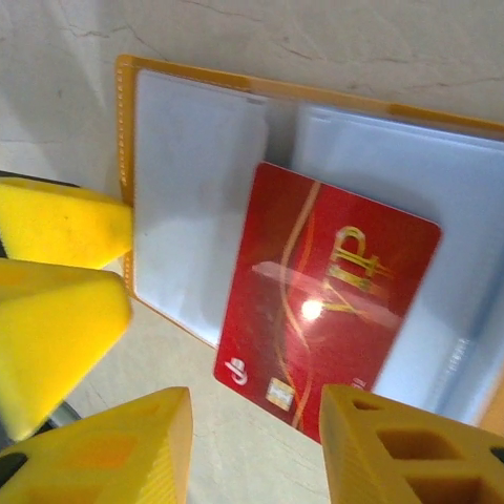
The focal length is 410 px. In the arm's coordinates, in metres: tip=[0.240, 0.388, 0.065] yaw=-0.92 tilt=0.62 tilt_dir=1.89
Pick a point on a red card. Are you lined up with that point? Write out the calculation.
Red card: pixel (333, 261)
Going straight down, the gripper lands at: (328, 339)
Error right in the picture ≈ 0.001 m
Error up in the picture ≈ 0.024 m
Picture right, in the arm's axes = (cos(yaw), sin(yaw)) = (cos(-0.92), sin(-0.92)) = (0.606, -0.796)
Picture up, in the arm's axes = (-sin(yaw), cos(yaw)) = (0.796, 0.606)
Move = error right · picture right + error up · picture up = 0.001 · (0.606, -0.796) + 0.024 · (0.796, 0.606) = (0.020, 0.014) m
Goal = tip + move = (0.240, 0.388) + (0.020, 0.014) = (0.260, 0.402) m
Distance to move = √(0.020² + 0.014²) = 0.024 m
Lined up (within 0.02 m)? 0.024 ≥ 0.02, so no
